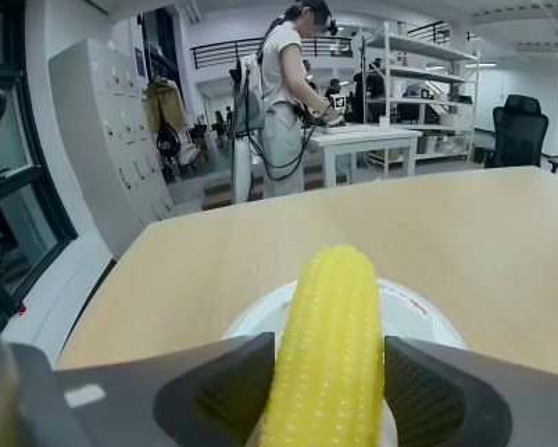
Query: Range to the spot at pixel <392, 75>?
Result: 2.43 metres
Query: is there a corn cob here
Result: Yes
